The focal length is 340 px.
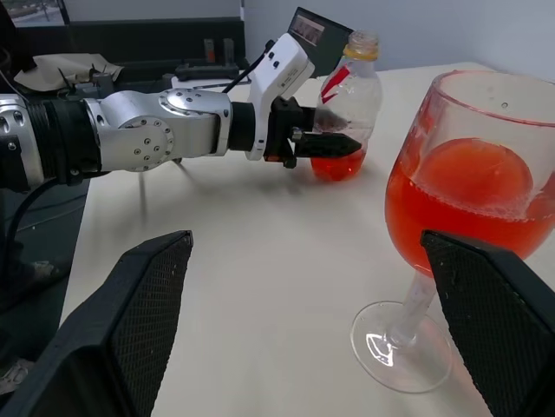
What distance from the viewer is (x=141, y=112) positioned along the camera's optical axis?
11.13 inches

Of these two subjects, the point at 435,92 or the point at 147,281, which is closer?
the point at 147,281

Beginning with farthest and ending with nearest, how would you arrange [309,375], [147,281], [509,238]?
[309,375], [509,238], [147,281]

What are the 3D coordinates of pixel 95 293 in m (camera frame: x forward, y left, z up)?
(0.066, 0.034, -0.016)

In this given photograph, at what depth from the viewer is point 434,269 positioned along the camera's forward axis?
9.8 cm

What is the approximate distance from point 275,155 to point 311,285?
137 millimetres

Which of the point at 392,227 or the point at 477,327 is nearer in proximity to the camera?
the point at 477,327

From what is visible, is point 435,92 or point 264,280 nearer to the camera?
point 435,92

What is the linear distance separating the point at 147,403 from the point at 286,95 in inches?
10.86

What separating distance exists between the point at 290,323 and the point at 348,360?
0.162ft

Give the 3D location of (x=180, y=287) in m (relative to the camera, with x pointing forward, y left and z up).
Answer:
(0.094, 0.025, -0.022)

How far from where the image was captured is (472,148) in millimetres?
136

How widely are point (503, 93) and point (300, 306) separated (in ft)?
0.640

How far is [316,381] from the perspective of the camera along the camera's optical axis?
22.9cm

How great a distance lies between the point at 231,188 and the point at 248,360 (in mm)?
203

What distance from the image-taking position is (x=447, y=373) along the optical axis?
232 mm

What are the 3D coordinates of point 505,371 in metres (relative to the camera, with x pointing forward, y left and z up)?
(0.067, -0.046, -0.032)

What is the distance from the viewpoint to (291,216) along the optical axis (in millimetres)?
359

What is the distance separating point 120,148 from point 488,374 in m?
0.288

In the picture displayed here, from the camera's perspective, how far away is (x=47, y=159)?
0.879 ft

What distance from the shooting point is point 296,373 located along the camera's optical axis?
234 millimetres

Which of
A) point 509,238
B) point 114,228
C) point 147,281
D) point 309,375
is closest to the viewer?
point 147,281

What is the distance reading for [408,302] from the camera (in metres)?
0.238
